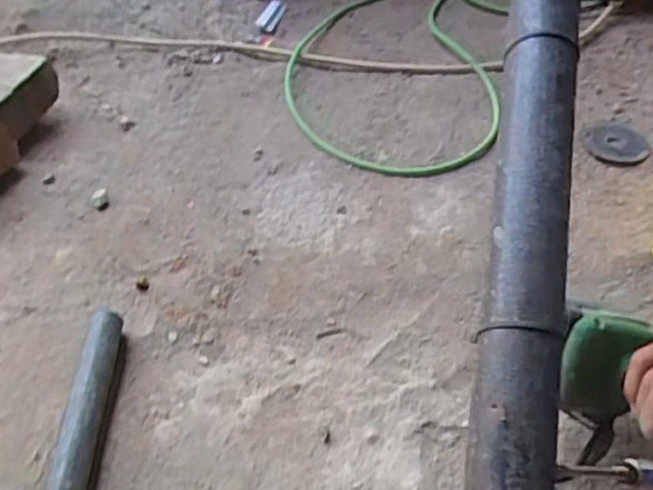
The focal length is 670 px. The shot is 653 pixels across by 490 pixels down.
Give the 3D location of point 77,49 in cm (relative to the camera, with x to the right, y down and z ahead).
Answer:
(-33.9, -26.7, 93.0)

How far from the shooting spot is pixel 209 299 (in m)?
0.65

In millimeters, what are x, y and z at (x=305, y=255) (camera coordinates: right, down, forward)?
(-21, 11, 680)

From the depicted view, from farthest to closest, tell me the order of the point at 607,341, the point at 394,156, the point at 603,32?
the point at 603,32
the point at 394,156
the point at 607,341

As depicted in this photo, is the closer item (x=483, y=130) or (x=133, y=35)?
(x=483, y=130)

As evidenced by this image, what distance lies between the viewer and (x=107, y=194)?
0.75 meters

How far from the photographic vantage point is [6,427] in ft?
1.84

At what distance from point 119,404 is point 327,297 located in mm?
207

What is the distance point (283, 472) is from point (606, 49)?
2.333 feet

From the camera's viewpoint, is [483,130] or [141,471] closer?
[141,471]

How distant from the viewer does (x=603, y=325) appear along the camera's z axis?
460 mm

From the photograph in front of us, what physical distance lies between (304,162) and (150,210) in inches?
7.07

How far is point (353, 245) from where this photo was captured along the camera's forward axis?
683mm

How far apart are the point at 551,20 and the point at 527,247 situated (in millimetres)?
102

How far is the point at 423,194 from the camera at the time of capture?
728 millimetres

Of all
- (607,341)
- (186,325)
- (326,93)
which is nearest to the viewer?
(607,341)

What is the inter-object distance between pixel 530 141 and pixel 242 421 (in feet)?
1.26

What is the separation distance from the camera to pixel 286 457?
54.1 centimetres

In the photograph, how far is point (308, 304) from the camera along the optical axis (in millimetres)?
640

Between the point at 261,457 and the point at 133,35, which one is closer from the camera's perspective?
the point at 261,457

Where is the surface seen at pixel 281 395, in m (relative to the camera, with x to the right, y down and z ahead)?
(-0.038, 0.128, 0.577)

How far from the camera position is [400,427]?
552mm

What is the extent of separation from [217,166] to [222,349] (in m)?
0.25
